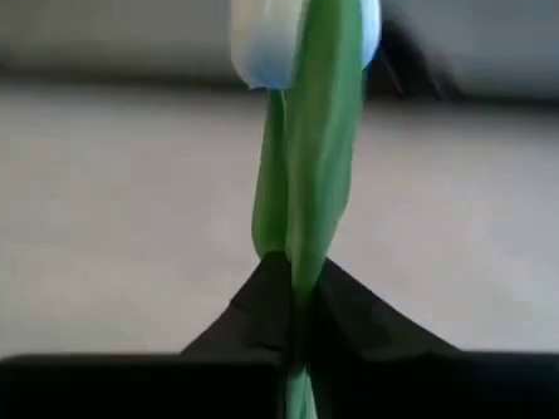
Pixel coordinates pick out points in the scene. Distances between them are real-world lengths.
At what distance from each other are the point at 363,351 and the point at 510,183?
0.605 feet

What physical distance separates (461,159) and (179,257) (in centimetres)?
16.0

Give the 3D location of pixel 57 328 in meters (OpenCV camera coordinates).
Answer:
(-0.125, 0.067, 0.220)

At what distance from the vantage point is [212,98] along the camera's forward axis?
0.839ft

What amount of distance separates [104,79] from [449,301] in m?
0.254

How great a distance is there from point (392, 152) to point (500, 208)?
0.194ft

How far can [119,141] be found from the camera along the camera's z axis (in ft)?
0.838

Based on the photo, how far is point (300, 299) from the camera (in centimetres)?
8.9

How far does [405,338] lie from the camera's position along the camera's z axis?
64 mm

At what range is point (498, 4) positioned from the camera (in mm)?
243

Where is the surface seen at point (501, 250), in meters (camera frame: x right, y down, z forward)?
(0.105, 0.019, 0.201)

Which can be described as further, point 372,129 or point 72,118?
point 72,118

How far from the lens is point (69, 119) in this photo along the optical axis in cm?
26.8

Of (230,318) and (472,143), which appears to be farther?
(472,143)

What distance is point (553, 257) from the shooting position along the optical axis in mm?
196

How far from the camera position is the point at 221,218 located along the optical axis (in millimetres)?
228
